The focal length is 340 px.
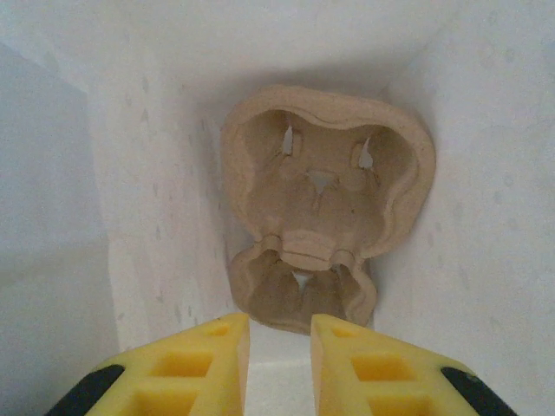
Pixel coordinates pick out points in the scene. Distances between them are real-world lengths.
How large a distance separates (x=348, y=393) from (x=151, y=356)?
0.039 metres

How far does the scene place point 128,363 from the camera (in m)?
0.065

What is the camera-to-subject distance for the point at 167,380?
6.0 centimetres

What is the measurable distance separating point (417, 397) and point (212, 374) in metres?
0.036

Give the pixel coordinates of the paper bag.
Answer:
(406,173)

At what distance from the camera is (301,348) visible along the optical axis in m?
0.304

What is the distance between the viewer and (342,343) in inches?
2.87

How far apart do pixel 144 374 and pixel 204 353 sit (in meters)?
0.013

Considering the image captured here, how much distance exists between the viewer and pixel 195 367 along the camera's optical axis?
0.235ft

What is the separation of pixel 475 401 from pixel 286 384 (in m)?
0.283

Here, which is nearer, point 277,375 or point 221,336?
point 221,336

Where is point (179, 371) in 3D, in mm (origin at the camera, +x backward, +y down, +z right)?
(-72, 35, -20)

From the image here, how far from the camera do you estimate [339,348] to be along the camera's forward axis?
2.79 inches

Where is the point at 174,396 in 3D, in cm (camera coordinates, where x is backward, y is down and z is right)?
(-5.9, 3.3, -1.8)

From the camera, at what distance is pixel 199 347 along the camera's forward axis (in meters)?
0.071

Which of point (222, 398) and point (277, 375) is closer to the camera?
point (222, 398)

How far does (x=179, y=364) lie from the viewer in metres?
0.072
